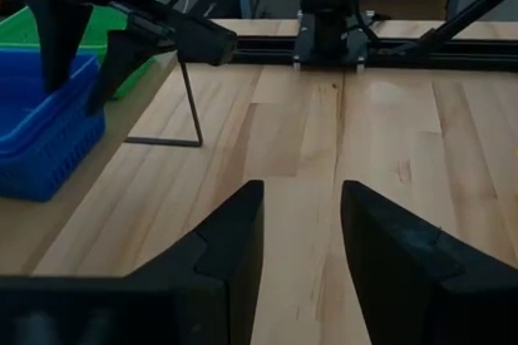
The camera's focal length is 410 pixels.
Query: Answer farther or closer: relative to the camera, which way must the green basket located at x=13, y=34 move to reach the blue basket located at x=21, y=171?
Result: Closer.
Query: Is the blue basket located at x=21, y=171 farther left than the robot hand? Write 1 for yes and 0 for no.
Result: 1
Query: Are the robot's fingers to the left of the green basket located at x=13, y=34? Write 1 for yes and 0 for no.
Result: 0
